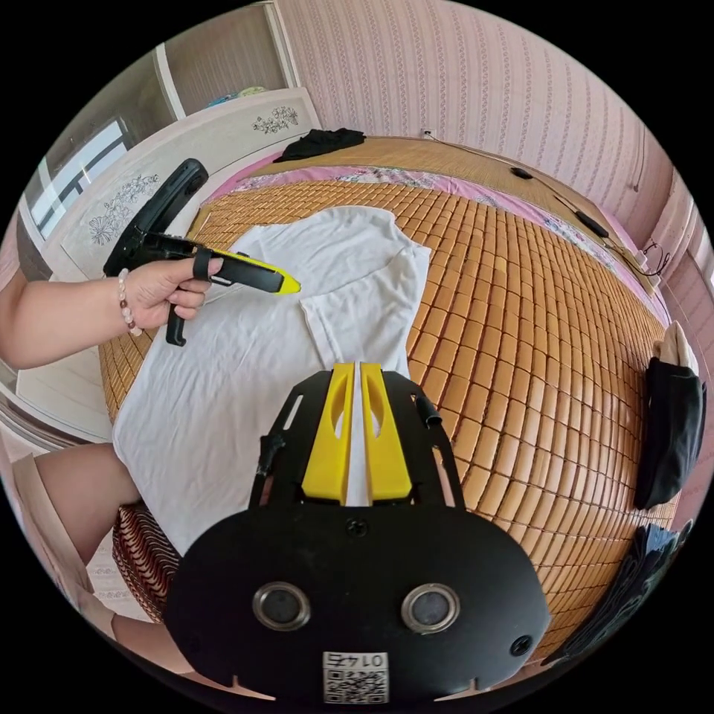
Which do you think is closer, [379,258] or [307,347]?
[307,347]

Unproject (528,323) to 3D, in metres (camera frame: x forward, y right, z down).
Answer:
(0.243, 0.248, -0.062)

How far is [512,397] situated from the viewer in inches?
8.12

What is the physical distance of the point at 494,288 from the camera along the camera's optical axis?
0.273 meters

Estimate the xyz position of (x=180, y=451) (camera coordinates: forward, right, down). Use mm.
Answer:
(207, -243, 117)

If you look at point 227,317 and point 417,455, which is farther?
point 227,317

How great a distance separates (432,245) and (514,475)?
37.0cm

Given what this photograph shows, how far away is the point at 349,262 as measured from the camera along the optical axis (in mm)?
323

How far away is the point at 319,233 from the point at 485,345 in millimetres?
370

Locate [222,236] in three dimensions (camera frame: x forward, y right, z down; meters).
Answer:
(0.455, -0.394, -0.368)

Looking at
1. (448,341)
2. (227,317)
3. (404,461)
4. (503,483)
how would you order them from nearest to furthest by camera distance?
(404,461) < (503,483) < (448,341) < (227,317)

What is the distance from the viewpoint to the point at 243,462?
202mm

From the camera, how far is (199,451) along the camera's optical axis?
0.681 ft

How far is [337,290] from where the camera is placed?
0.979 feet

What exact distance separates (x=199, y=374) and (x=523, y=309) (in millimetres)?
500

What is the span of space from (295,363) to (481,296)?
280 millimetres

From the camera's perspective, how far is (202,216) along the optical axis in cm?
51.0

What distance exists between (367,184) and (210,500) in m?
0.792

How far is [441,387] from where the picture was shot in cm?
22.6

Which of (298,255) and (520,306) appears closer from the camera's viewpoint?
(520,306)

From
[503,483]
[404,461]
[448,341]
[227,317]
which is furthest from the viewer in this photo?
[227,317]

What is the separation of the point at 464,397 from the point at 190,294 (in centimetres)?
33.3

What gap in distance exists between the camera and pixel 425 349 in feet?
0.822
